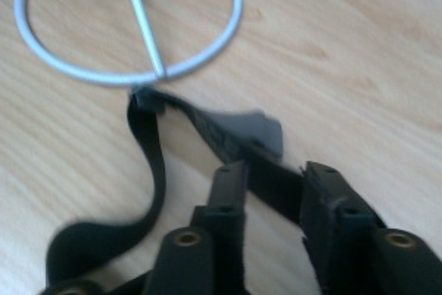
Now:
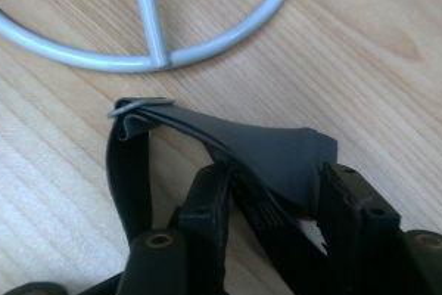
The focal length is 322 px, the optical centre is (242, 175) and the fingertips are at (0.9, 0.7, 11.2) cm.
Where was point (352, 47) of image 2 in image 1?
[282, 56]
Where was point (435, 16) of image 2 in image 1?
[331, 33]
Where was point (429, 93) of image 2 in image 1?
[338, 75]
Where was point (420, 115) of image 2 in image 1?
[335, 89]
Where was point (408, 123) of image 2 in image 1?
[328, 94]
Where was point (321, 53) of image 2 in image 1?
[262, 62]
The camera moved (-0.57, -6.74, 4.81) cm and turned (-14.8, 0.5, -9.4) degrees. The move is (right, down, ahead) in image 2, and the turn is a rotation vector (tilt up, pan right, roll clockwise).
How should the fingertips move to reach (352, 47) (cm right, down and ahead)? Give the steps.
Same point in image 1: (282, 56)
Lens distortion: small
With the camera's turn undone = (282, 56) rotated by (14.8, -0.5, 9.4) degrees = (314, -41)
Shift in y = -41 - 47 = -88 px
Pixels from centre = -41 - 175 = -216 px
Depth = (focal length * move down - pixels from centre * move ahead) / shift = (322 * (-6.74) - (-216) * 4.81) / (-88) = (-2170.28 - (-1038.96)) / (-88) = -1131.32 / (-88) = 12.9 cm
Right of the camera = (x - centre x) * depth / focal length = (352 - 242) * 12.9 / 322 = 4.4 cm
Down from the camera = (y - centre y) * depth / focal length = (47 - 175) * 12.9 / 322 = -5.1 cm
From the fingertips = (right, down, depth) - fingertips = (4.4, -5.1, 12.9) - (0.9, 0.7, 11.2) = (3.5, -5.8, 1.7) cm
Would closing now pinch that exact spot? no
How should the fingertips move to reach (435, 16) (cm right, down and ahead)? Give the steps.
Same point in image 1: (331, 33)
Lens distortion: small
With the camera's turn undone = (331, 33) rotated by (14.8, -0.5, 9.4) degrees = (375, -60)
Shift in y = -60 - 16 = -76 px
Pixels from centre = -60 - 175 = -235 px
Depth = (focal length * move down - pixels from centre * move ahead) / shift = (322 * (-6.74) - (-235) * 4.81) / (-76) = (-2170.28 - (-1130.35)) / (-76) = -1039.93 / (-76) = 13.7 cm
Right of the camera = (x - centre x) * depth / focal length = (435 - 242) * 13.7 / 322 = 8.2 cm
Down from the camera = (y - centre y) * depth / focal length = (16 - 175) * 13.7 / 322 = -6.8 cm
From the fingertips = (right, down, depth) - fingertips = (8.2, -6.8, 13.7) - (0.9, 0.7, 11.2) = (7.3, -7.5, 2.5) cm
Would closing now pinch that exact spot? no
